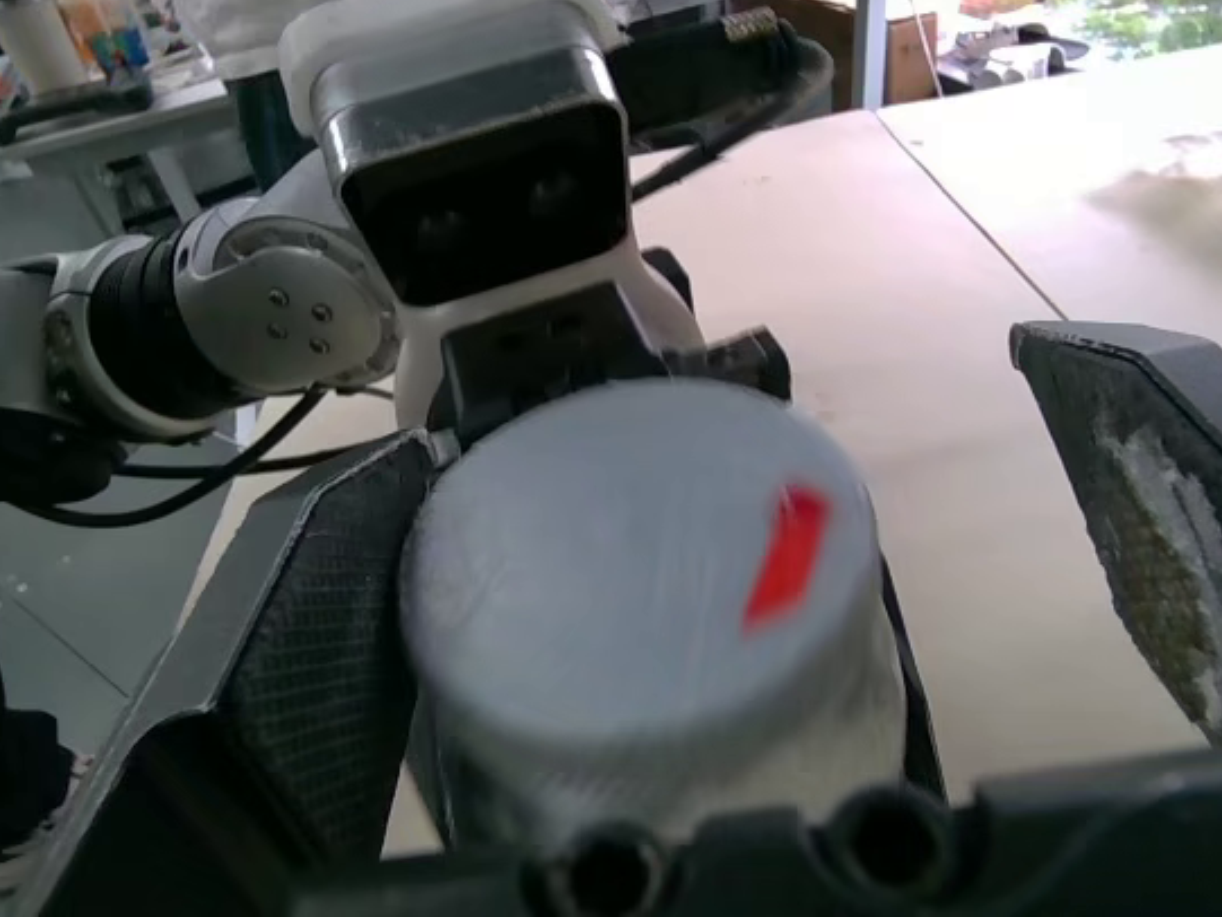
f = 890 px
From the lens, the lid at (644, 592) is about 8.2 cm away.
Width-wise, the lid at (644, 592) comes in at 4.7 cm.
